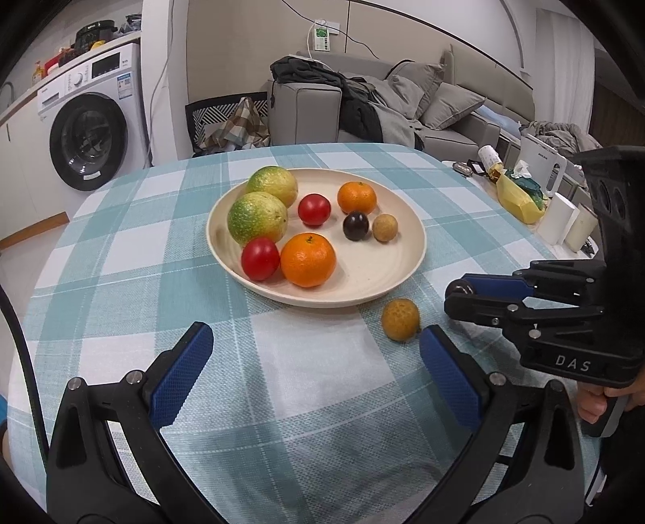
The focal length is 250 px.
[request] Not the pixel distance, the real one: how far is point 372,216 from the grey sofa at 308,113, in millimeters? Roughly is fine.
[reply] 879 mm
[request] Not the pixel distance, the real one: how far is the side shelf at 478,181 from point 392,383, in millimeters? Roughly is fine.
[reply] 905 mm
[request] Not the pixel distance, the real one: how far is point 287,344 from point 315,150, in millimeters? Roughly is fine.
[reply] 419 mm
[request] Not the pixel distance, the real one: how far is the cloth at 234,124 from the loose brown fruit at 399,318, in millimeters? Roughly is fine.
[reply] 1727 mm
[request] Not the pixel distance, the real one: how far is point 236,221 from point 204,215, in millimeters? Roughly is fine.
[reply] 111 mm
